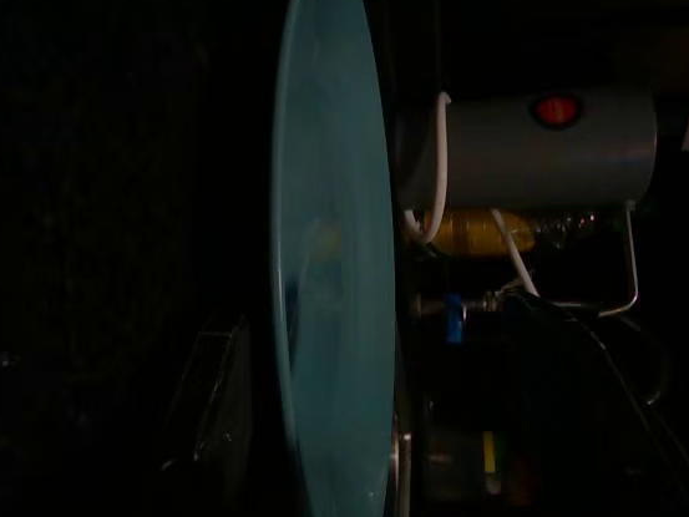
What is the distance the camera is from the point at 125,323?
0.08m

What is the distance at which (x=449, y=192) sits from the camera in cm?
50.5

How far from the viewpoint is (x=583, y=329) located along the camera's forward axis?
8.6 centimetres

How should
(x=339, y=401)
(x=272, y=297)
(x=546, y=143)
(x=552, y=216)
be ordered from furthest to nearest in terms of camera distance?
(x=552, y=216), (x=546, y=143), (x=339, y=401), (x=272, y=297)

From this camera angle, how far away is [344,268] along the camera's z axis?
0.23 meters

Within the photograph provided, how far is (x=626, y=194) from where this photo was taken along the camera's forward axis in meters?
0.48

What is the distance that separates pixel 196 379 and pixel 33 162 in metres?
0.04

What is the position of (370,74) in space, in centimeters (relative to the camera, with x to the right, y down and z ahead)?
(1.1, -7.8, 21.2)

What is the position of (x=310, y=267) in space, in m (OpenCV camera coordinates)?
(-0.014, 0.004, 0.206)

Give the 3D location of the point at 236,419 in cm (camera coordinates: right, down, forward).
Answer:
(-1.7, 2.6, 8.2)

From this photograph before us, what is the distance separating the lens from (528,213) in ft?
1.94

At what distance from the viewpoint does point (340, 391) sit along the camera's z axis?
0.20m

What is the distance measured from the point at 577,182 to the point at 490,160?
85mm

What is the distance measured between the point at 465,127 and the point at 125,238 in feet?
1.45

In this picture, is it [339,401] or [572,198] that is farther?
[572,198]

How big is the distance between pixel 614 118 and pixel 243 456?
481 millimetres

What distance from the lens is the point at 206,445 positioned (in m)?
0.07

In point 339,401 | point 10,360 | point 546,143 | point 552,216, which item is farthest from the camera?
point 552,216

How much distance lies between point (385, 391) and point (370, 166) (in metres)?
0.11

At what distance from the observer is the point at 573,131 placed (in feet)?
1.51

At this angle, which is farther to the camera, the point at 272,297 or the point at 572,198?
the point at 572,198

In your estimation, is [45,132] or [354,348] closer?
[45,132]

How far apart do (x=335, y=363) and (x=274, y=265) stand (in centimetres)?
12.6
